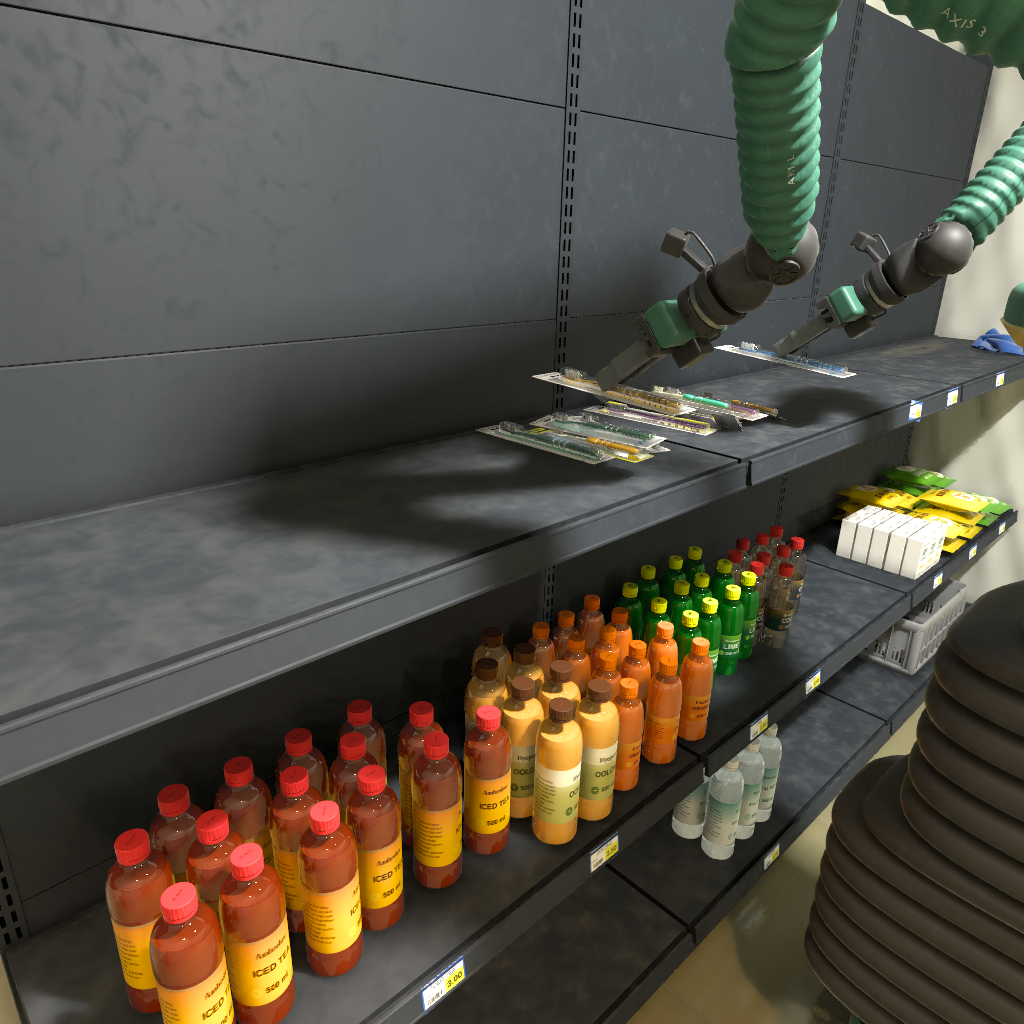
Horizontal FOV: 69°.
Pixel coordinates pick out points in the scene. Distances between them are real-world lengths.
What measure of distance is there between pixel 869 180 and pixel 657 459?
1.298 metres

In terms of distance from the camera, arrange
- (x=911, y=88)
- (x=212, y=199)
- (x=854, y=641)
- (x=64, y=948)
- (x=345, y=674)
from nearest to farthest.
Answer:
(x=212, y=199) < (x=64, y=948) < (x=345, y=674) < (x=854, y=641) < (x=911, y=88)

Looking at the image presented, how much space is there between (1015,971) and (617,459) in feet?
2.375

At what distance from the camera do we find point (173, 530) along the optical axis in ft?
2.484

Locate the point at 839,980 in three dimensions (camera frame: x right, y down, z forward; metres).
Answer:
(0.426, 0.609, 0.969)

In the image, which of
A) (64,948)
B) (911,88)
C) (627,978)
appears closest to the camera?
(64,948)

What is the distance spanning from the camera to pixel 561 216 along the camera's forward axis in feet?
3.810

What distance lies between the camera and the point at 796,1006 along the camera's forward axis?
1320 mm

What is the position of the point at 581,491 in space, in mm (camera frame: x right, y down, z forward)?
(84, -25, 902)

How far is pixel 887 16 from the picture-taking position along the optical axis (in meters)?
1.689

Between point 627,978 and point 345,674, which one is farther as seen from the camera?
point 627,978

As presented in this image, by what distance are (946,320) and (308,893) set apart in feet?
8.380

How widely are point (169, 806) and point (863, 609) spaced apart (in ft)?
4.937

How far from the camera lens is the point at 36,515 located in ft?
2.521

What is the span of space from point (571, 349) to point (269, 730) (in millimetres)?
761

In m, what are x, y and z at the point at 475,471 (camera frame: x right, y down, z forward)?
(-0.047, -0.052, 0.966)

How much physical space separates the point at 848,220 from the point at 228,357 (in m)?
1.598

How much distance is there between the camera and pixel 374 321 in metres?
0.983

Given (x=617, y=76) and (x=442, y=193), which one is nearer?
(x=442, y=193)

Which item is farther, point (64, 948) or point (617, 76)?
point (617, 76)

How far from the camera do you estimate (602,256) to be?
1253 mm

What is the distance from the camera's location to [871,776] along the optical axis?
1005 mm

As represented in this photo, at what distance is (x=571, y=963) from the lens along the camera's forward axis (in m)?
1.267
